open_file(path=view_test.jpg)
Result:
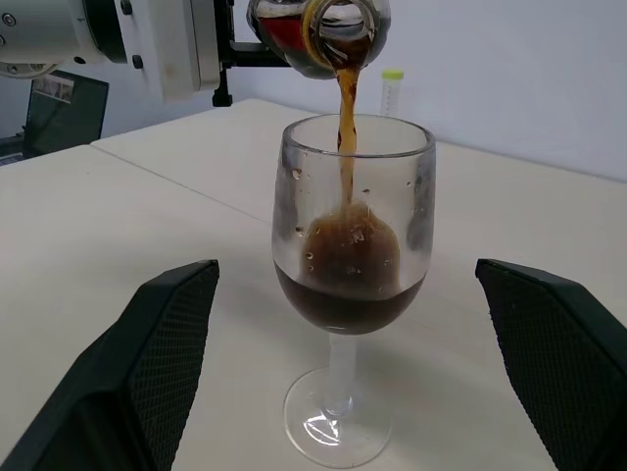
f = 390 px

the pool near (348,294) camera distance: 15.8 cm
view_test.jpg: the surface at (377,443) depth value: 22.9 cm
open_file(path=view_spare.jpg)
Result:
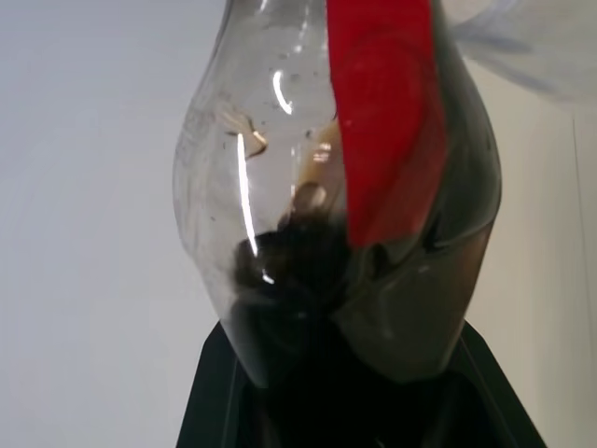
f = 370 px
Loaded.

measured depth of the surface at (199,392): 6.2 cm
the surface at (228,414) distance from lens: 5.8 cm
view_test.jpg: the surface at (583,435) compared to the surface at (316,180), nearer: the surface at (583,435)
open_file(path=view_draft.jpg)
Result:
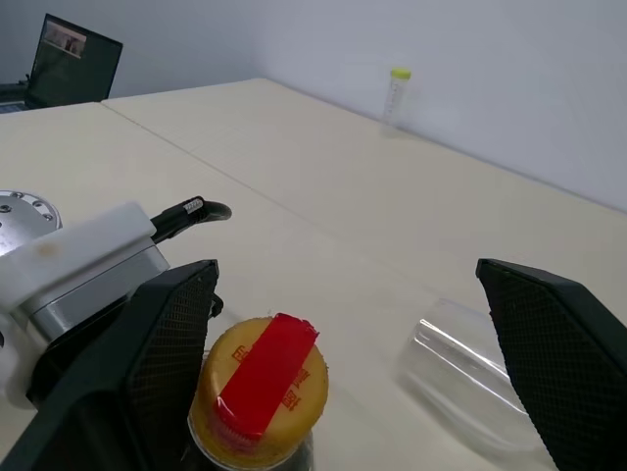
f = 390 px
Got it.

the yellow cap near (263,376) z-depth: 8.2 cm
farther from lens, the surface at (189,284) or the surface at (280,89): the surface at (280,89)
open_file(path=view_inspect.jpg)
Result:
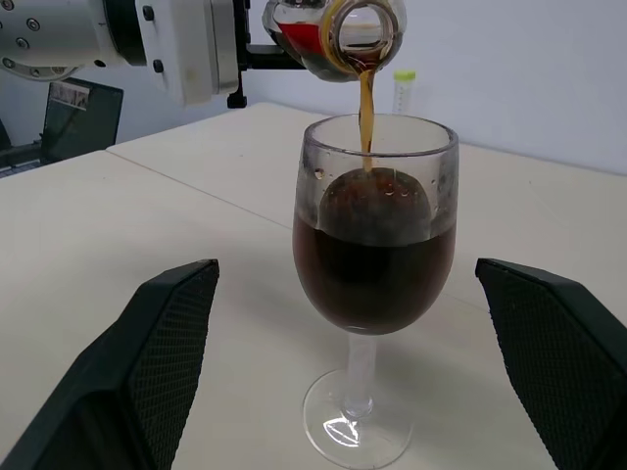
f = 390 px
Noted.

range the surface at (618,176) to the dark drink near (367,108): 56.0 cm
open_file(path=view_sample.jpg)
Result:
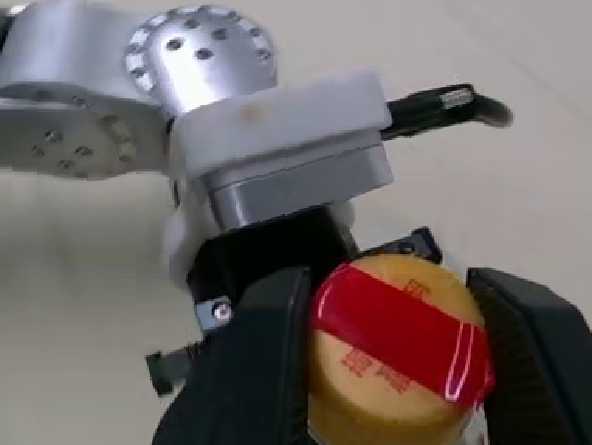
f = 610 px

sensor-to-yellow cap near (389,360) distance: 8.0 cm
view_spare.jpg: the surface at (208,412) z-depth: 5.8 cm
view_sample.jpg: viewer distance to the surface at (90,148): 22.8 cm
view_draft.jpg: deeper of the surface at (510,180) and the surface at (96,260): the surface at (510,180)
